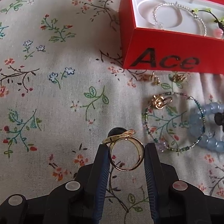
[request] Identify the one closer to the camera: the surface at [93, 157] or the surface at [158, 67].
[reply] surface at [93, 157]
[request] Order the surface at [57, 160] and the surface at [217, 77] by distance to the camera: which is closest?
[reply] surface at [57, 160]
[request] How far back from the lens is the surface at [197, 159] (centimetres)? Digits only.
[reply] 15.6
